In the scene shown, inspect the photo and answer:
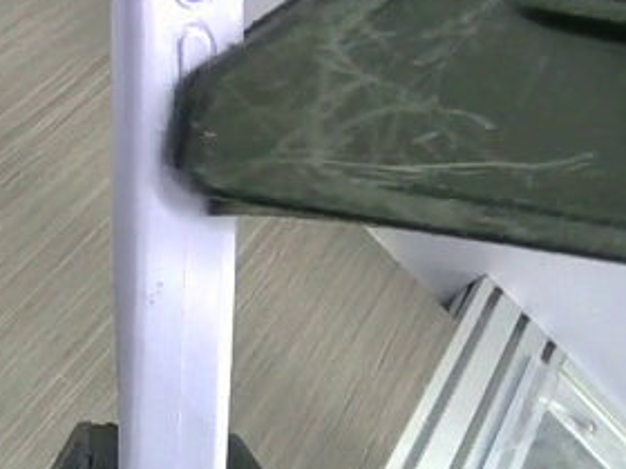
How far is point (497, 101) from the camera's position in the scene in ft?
0.30

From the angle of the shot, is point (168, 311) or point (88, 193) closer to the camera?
point (168, 311)

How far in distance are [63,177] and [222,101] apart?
432 millimetres

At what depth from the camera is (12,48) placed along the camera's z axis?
0.52 m

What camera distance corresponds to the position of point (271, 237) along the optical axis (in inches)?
22.58

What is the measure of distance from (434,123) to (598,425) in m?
0.64

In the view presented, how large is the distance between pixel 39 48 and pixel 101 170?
0.09 m

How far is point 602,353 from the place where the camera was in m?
0.69

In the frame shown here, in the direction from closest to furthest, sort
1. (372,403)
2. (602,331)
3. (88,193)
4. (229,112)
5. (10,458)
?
(229,112)
(10,458)
(88,193)
(372,403)
(602,331)

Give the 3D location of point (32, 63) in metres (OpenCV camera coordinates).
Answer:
(-0.168, -0.103, 0.523)

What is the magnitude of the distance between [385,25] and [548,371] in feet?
2.05

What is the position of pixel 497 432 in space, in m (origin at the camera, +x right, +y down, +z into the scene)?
(0.124, 0.135, 0.609)

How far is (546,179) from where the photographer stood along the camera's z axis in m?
0.09

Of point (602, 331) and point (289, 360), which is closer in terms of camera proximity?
point (289, 360)

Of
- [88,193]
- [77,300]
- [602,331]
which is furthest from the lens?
[602,331]

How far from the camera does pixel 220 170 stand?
3.36 inches

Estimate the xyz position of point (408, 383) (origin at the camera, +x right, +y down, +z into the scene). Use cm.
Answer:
(6.1, 9.8, 58.4)

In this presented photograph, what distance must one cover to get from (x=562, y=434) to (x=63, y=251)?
38.9 cm

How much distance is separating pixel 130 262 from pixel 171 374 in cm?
1.3

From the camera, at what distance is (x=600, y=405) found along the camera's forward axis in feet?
2.27

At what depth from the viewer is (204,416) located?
0.09 metres

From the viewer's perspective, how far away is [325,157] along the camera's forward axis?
3.43 inches
